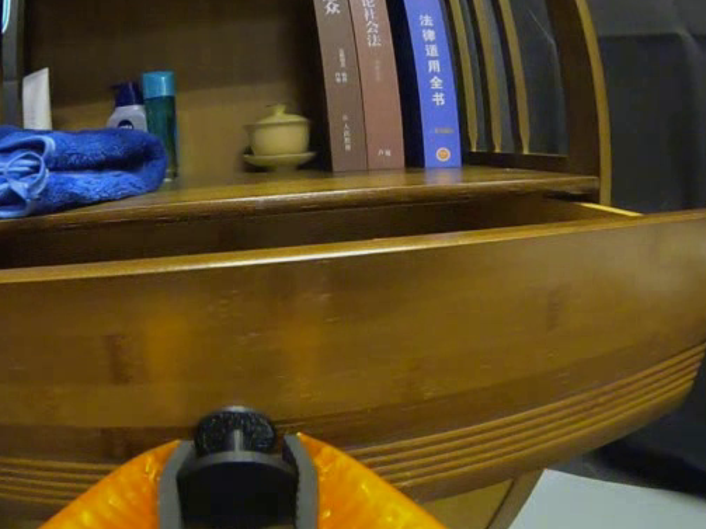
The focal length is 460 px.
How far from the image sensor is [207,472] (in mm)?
102

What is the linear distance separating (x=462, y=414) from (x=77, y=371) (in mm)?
135

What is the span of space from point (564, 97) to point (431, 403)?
291 mm

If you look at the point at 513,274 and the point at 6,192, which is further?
the point at 6,192

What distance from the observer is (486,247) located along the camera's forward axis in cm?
14.8

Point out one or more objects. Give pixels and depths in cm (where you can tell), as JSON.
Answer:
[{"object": "round dark knob", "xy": [235, 431]}, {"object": "saucer", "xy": [278, 162], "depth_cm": 48.5}, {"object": "folded blue towel", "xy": [23, 167], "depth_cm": 22.0}]

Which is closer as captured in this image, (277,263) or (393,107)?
(277,263)

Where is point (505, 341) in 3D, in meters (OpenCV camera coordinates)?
(0.056, 0.031, 0.158)

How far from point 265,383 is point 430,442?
0.070 m

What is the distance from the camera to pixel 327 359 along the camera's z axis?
0.464 ft

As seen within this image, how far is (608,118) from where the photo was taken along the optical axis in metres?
0.290

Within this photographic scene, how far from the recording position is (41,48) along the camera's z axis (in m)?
0.442

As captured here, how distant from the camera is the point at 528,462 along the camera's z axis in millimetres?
172

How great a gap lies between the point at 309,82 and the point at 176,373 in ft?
1.717

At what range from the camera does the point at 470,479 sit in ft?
0.540

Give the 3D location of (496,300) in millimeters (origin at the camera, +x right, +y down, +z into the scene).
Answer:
(50, 14, 153)

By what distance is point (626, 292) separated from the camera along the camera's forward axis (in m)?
0.171

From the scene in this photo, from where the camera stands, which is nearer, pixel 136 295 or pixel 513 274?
pixel 136 295
